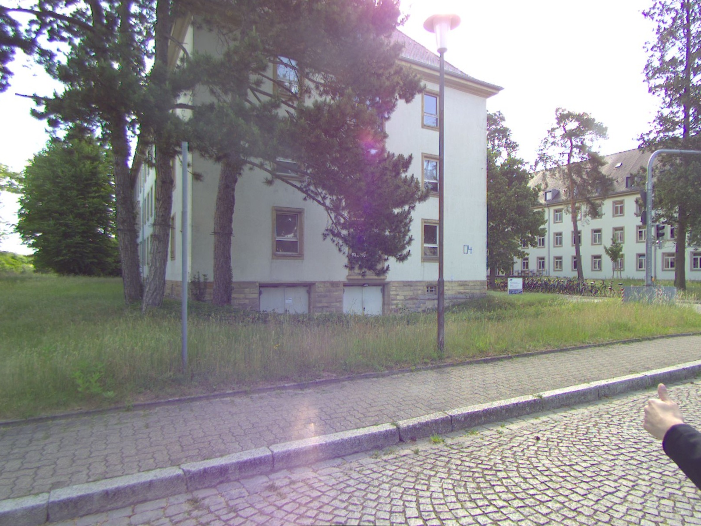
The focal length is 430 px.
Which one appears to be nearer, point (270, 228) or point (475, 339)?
point (475, 339)

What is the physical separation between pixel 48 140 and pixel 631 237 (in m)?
63.7

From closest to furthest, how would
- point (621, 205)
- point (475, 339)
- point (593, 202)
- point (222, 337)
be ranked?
point (222, 337), point (475, 339), point (593, 202), point (621, 205)

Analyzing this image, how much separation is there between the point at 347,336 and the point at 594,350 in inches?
176

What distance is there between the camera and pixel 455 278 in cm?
2456

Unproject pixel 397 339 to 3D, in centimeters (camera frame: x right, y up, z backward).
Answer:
(79, -123, -726)

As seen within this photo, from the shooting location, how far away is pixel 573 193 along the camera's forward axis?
51.9 metres

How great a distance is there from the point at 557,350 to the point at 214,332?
19.8 feet

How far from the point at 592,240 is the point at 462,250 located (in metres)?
45.1

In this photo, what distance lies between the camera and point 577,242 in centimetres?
6249

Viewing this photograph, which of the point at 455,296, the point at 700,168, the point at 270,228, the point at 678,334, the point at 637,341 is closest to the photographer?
the point at 637,341

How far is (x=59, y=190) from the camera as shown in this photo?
1769 inches

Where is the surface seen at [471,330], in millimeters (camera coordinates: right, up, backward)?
(2329, -1251, -8319)

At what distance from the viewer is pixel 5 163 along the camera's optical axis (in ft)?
234

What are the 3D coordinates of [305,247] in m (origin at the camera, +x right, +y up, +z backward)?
(-2.07, 0.70, -19.97)

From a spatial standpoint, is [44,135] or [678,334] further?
[678,334]

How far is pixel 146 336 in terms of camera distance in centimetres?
623

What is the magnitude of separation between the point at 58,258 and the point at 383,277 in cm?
3544

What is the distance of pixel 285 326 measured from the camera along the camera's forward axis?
28.5 ft

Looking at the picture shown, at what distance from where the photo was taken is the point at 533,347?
7684 millimetres

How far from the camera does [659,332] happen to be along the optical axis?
987 centimetres

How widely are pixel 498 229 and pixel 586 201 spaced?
881 inches

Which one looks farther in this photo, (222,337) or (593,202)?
(593,202)
